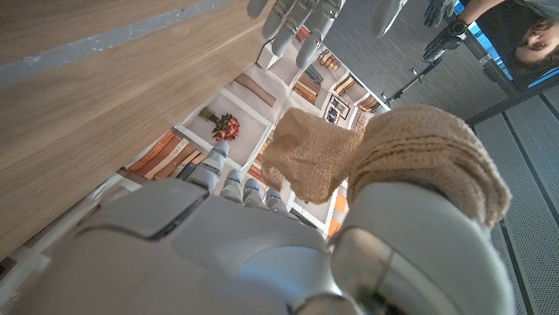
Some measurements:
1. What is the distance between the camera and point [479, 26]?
1.29m
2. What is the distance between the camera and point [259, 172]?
0.55m
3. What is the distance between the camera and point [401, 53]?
1.62m
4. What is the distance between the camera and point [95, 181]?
0.35m
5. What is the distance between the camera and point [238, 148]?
0.55m
